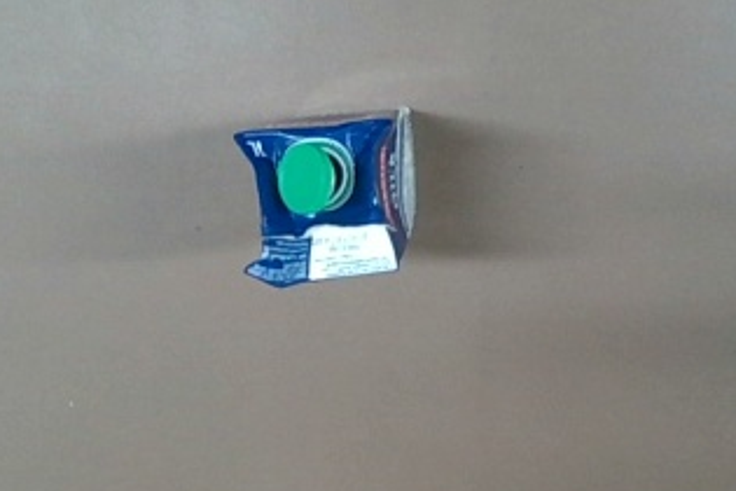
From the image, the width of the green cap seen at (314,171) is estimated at 3.3 cm.
